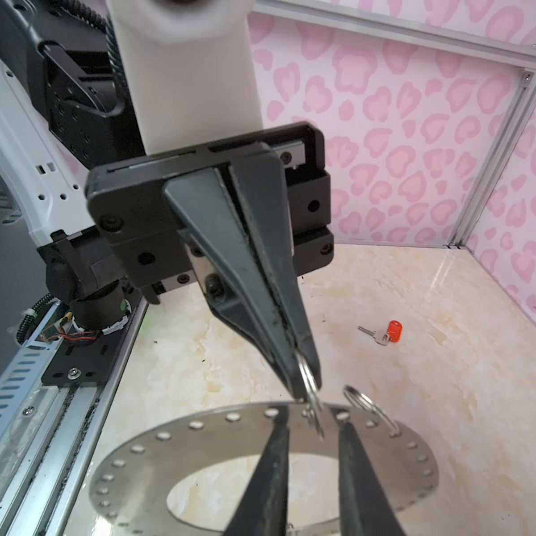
the red-tagged key near (394, 330) separation from fingertips (centimetres): 43.9
